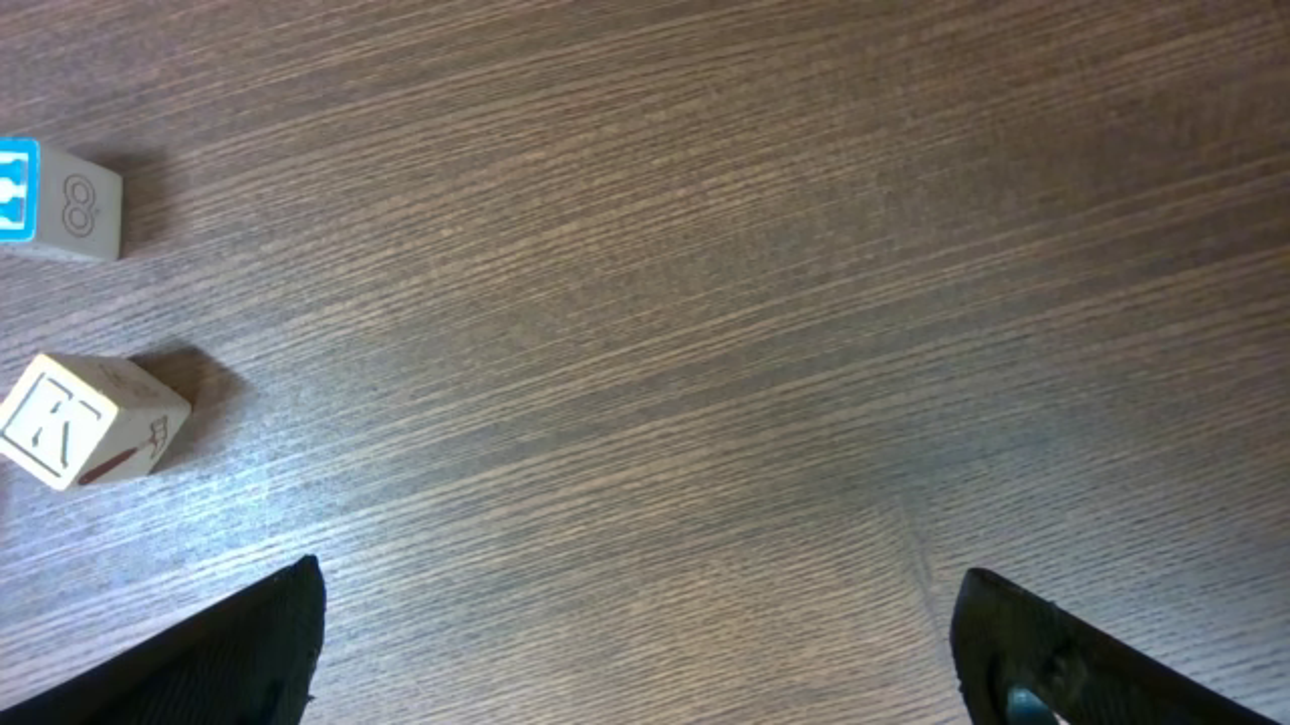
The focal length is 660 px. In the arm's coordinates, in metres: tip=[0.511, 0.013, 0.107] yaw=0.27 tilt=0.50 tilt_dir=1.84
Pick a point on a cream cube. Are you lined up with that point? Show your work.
Cream cube: at (91, 415)
Going straight down, the gripper lands at: (638, 494)
Gap right in the image ~ -0.156 m
Gap up in the image ~ 0.024 m
Image right, in the arm's axes = (cos(yaw), sin(yaw)) = (cos(0.27), sin(0.27)) = (0.964, 0.267)
Image up, in the arm's axes = (-sin(yaw), cos(yaw)) = (-0.267, 0.964)
Move = gap right * image right + gap up * image up = -0.156 * (0.964, 0.267) + 0.024 * (-0.267, 0.964) = (-0.157, -0.019) m
Target = tip + move = (0.511, 0.013) + (-0.157, -0.019) = (0.354, -0.006) m
Length of the move = sqrt((-0.157)**2 + (-0.019)**2) = 0.158 m
Lined up (within 0.02 m)? 0.158 >= 0.02, so no
